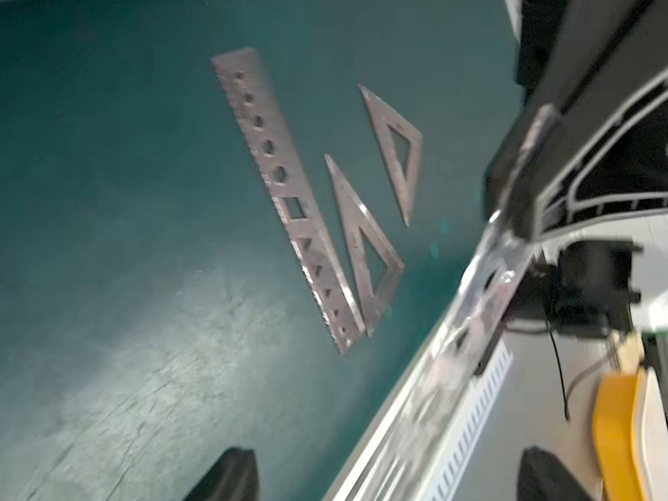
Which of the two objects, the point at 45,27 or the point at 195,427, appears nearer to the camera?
the point at 45,27

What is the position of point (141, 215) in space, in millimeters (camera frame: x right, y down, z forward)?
(-96, -18, 244)

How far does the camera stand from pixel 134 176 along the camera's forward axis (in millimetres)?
242

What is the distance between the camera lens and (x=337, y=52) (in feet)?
1.124

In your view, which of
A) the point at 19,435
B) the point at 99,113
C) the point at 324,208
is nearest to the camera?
the point at 19,435

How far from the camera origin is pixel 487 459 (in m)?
0.490

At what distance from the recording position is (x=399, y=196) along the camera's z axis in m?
0.390

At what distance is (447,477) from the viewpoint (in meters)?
0.432

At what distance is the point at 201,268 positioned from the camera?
0.871 feet

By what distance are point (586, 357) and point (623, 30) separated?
75.9 centimetres

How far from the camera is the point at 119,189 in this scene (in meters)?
0.238

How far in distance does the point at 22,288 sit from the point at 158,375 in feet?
0.240

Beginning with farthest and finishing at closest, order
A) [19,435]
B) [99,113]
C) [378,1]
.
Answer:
[378,1] > [99,113] > [19,435]

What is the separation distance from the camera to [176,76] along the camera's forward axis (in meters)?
0.257

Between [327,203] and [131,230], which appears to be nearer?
[131,230]

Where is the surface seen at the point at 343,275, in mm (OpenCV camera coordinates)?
(9, 17, 341)

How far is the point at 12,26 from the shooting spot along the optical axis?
20.9cm

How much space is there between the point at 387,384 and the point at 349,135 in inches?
7.60

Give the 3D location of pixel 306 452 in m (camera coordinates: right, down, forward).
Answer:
(-0.016, 0.127, 0.315)

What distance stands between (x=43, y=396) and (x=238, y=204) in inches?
5.01

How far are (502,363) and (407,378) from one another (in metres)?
0.185

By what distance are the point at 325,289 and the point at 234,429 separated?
0.334 feet

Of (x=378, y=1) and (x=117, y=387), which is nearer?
(x=117, y=387)
